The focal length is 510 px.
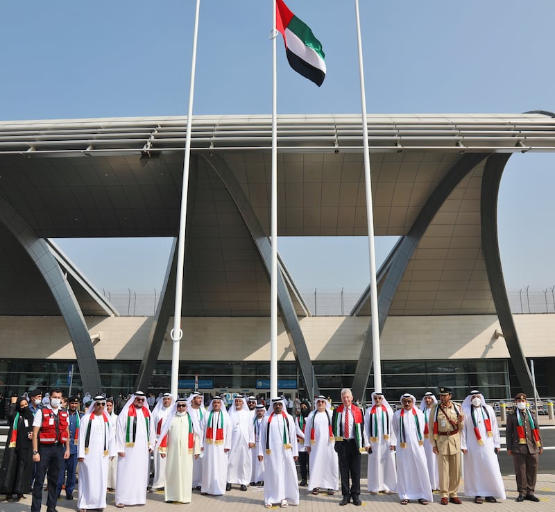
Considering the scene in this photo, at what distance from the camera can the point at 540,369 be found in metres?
34.3

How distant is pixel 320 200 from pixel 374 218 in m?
3.42

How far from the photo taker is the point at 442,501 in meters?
8.66

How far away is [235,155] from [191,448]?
51.4 feet

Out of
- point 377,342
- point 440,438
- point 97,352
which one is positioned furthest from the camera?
point 97,352

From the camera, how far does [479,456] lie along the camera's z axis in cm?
909

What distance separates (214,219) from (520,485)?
2083cm

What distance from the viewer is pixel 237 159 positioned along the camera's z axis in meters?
23.1

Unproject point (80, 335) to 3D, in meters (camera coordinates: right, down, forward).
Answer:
(-10.18, 4.10, 26.52)

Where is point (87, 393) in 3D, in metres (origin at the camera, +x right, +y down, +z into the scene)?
(-9.47, 6.81, 25.56)

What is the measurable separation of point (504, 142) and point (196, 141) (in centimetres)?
1212

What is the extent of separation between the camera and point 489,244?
27.2 meters

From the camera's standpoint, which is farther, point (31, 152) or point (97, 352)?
point (97, 352)

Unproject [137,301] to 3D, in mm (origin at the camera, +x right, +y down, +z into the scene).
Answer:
(-8974, 2917, 33000)

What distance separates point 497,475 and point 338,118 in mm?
15923

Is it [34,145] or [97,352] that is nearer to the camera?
[34,145]

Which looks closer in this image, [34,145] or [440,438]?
[440,438]

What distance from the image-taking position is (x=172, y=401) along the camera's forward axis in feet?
34.7

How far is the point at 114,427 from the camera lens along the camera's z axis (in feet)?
30.0

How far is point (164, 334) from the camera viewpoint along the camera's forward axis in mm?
26625

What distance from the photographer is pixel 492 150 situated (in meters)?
20.0

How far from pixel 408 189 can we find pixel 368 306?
29.1ft

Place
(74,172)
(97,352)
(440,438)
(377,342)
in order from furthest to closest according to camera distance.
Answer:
(97,352) > (74,172) > (377,342) > (440,438)
